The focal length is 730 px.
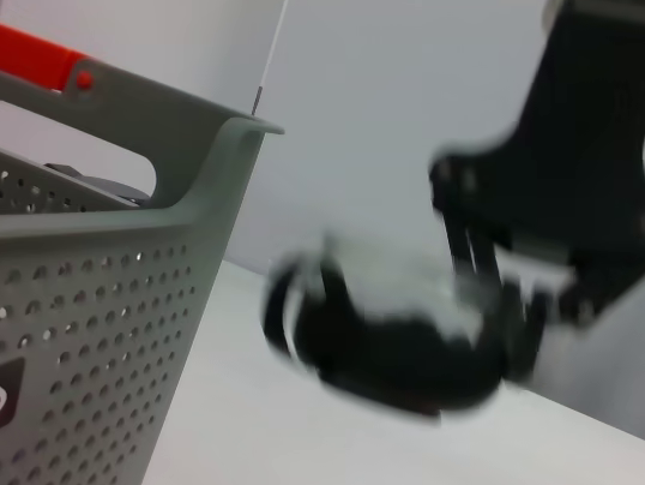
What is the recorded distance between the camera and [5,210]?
0.397 metres

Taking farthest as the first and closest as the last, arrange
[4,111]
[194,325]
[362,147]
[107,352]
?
1. [362,147]
2. [4,111]
3. [194,325]
4. [107,352]

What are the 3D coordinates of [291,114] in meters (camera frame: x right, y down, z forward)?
(-0.035, -0.146, 0.839)

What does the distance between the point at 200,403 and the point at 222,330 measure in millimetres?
153

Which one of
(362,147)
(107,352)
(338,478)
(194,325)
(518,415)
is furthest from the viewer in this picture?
(362,147)

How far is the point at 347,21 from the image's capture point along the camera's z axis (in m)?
0.810

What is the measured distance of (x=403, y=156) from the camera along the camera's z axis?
81.6 centimetres

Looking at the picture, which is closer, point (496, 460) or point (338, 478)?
point (338, 478)

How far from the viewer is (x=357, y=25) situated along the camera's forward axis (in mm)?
808

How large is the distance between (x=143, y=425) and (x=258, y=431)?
17.0 cm

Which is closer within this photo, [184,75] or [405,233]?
[184,75]

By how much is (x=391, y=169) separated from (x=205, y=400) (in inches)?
16.13

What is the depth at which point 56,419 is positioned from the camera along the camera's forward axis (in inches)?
9.36

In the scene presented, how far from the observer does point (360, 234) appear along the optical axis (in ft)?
2.752

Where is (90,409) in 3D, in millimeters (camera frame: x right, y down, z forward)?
(-81, 58, 256)

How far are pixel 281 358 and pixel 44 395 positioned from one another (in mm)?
393

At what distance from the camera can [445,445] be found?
21.49 inches

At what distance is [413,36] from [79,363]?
641 millimetres

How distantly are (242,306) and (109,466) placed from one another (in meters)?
0.428

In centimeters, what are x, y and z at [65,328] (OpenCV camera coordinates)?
(-7.7, 2.6, 22.2)

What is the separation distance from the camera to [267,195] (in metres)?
0.859

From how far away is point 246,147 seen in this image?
0.948 ft

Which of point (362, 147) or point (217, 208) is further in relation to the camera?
point (362, 147)
